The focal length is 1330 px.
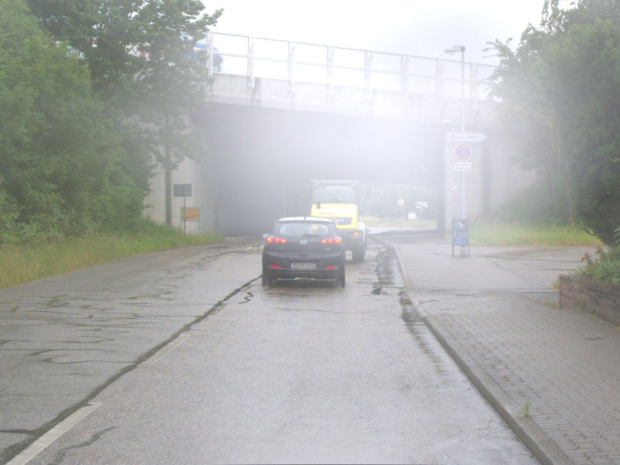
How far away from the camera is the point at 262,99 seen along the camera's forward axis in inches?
2868

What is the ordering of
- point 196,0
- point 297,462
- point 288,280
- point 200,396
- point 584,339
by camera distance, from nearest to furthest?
point 297,462 → point 200,396 → point 584,339 → point 288,280 → point 196,0

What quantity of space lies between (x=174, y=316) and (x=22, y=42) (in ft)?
65.0

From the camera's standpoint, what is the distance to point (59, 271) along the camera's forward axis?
30.9 m

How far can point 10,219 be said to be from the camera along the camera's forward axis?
110 feet

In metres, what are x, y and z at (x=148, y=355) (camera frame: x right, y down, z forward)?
(-1.67, 1.26, 13.74)

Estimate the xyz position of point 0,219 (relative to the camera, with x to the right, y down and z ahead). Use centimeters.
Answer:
(-751, -31, 3225)

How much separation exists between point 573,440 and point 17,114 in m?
24.3

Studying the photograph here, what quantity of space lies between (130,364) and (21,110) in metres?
19.4

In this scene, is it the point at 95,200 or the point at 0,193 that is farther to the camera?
the point at 95,200

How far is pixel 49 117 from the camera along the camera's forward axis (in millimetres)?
36710

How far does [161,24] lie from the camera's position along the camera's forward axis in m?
56.9

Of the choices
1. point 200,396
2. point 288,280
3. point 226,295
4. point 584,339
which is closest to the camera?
point 200,396

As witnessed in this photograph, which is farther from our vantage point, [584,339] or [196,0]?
[196,0]

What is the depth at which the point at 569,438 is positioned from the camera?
8.58 m

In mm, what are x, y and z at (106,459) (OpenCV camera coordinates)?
(-1233, 1368, 8067)

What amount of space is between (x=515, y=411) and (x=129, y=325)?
8.27 m

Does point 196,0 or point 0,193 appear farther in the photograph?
point 196,0

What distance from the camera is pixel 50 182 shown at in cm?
3911

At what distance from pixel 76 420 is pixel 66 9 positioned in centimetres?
4522

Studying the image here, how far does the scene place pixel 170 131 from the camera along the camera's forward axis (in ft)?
201

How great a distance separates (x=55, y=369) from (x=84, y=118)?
2809 cm

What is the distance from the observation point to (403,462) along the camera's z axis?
8292 millimetres
